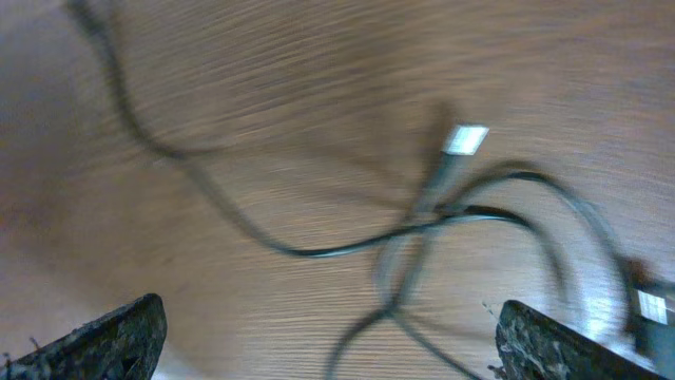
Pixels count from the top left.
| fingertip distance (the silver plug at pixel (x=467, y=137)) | 9.9 cm. |
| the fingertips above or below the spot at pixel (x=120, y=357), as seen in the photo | Above. |
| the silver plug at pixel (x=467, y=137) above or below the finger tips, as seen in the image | Above. |
